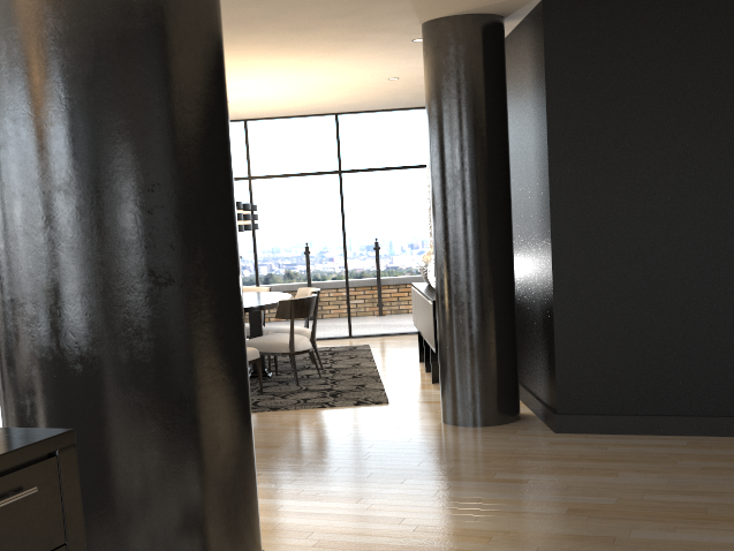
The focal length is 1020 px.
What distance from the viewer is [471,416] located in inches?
274

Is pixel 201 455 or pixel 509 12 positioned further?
pixel 509 12

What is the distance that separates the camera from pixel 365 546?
178 inches

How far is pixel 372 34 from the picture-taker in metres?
7.27

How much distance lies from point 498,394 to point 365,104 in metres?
5.57

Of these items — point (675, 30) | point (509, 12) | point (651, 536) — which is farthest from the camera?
point (509, 12)

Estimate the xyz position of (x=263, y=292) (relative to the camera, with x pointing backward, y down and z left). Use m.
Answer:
(-10.58, 0.18, 1.08)

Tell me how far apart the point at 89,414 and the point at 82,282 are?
43 centimetres

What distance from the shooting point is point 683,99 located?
623 cm

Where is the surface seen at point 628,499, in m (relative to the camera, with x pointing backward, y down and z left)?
(-5.04, 1.11, -1.30)

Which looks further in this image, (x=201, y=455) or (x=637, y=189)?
(x=637, y=189)

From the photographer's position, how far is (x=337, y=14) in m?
6.49

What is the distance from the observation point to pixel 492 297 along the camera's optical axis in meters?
6.91

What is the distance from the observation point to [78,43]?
325cm

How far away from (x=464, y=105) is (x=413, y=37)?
0.98 metres

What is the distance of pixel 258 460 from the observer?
632cm

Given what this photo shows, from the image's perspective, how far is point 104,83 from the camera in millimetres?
3278

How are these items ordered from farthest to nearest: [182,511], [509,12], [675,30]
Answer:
[509,12], [675,30], [182,511]

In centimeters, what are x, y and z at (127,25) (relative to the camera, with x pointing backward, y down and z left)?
(-331, -80, 77)

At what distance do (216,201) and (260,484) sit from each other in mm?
2627

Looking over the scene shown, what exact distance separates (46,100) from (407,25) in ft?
13.7

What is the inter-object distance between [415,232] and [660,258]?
6.33 metres
